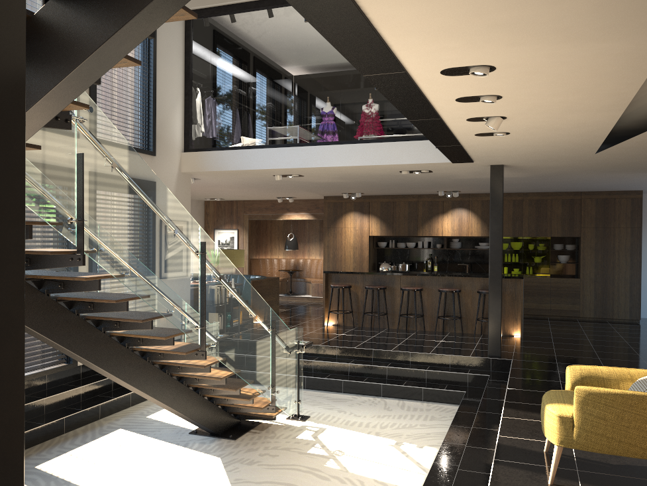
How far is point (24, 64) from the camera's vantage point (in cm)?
97

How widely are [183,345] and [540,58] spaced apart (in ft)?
12.0

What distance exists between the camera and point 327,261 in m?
14.3

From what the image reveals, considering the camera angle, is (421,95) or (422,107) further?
(422,107)

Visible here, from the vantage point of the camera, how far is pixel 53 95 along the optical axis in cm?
199

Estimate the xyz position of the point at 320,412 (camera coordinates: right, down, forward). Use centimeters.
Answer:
(-3, 212, 736)

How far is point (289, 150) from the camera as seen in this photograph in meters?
8.87

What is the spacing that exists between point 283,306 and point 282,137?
57.7 ft

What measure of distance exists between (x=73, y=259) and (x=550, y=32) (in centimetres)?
306

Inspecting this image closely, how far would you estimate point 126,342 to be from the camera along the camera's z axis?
4.93 m

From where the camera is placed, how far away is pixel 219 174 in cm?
982

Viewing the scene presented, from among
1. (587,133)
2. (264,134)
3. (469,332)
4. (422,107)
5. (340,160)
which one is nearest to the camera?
(422,107)

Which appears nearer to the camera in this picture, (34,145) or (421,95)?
(34,145)

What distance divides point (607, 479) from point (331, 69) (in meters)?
31.6

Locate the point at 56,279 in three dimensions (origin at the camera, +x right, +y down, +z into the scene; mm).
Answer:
(-1867, 255, 4091)

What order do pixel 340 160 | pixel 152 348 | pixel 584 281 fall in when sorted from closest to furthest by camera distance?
pixel 152 348, pixel 340 160, pixel 584 281

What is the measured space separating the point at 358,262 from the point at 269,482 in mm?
9082

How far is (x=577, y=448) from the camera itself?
12.5 ft

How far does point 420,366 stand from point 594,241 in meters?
6.08

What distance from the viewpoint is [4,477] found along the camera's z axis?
37.0 inches

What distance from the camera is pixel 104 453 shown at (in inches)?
231

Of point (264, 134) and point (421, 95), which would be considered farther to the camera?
point (264, 134)

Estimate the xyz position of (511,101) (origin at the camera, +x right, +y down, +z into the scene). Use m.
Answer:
(1.45, -1.09, 4.55)
